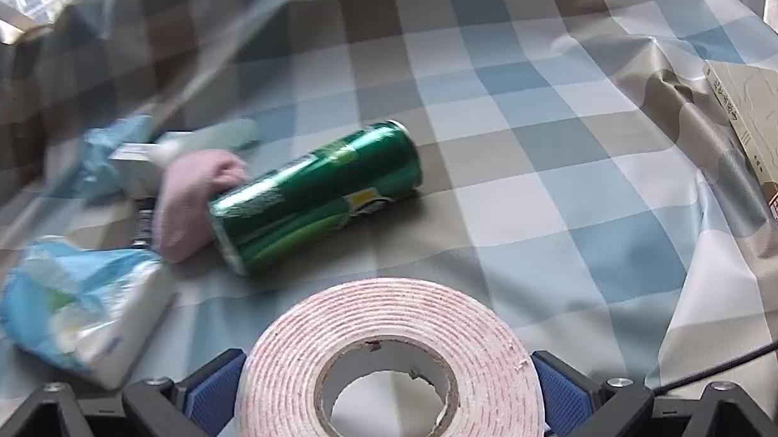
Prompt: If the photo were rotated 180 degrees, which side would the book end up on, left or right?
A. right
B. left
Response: B. left

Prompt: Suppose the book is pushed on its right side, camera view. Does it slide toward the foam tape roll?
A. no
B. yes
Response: B. yes

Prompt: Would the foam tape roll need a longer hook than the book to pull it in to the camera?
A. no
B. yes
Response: A. no

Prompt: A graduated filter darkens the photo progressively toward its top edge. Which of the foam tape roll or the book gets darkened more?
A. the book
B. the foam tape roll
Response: A. the book

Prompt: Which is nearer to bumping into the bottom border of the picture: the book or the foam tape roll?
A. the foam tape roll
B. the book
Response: A. the foam tape roll

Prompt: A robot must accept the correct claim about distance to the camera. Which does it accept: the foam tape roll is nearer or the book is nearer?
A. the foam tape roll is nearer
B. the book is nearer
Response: A. the foam tape roll is nearer

